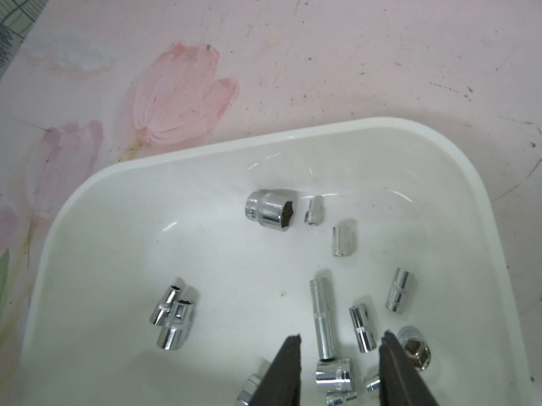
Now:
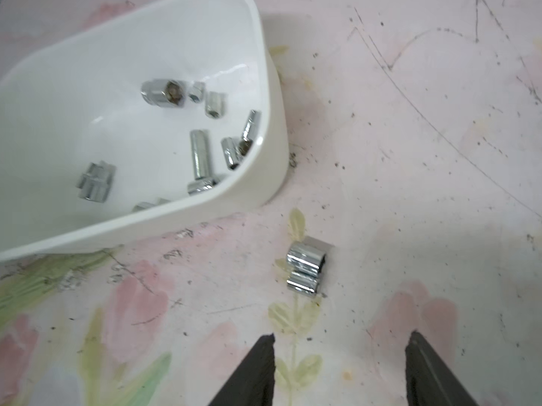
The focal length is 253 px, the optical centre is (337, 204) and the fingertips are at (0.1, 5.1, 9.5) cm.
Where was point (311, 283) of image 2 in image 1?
out of view
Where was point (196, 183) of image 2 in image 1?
[327, 372]
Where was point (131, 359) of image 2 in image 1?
out of view
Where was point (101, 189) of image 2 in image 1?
[182, 333]
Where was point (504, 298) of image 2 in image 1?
out of view
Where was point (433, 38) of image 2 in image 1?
out of view
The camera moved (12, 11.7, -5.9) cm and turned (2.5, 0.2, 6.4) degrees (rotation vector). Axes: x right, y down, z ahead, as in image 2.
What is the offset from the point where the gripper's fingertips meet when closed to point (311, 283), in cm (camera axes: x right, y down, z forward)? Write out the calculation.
Same point in image 1: out of view, so can't triangulate
Depth ≈ 17.6 cm
Right of the camera ≈ -1.8 cm
Down from the camera ≈ 5.1 cm
From the fingertips = (right, down, depth) - fingertips = (-1.8, 5.1, 17.6) - (0.1, 5.1, 9.5) = (-1.9, 0.0, 8.1) cm
Between the fingers? no
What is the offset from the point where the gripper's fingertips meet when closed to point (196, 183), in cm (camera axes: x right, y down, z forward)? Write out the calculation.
Same point in image 1: (327, 372)
Lens distortion: small
With the camera's turn undone = (327, 372) rotated by (-2.5, -0.2, -6.4) degrees = (346, 388)
Disparity in y = 388 - 183 = 205 px
Pixels from centre = 388 - 204 = 184 px
Depth = (focal length × move down - pixels from centre × move ahead) / disparity = (253 × 11.7 - 184 × (-5.9)) / 205 = (2960.1 - (-1085.6)) / 205 = 4045.7 / 205 = 19.7 cm
Right of the camera = (x - centre x) × depth / focal length = (196 - 337) × 19.7 / 253 = -11.0 cm
Down from the camera = (y - centre y) × depth / focal length = (183 - 204) × 19.7 / 253 = -1.6 cm
From the fingertips = (right, down, depth) - fingertips = (-11.0, -1.6, 19.7) - (0.1, 5.1, 9.5) = (-11.1, -6.7, 10.2) cm
Between the fingers? no
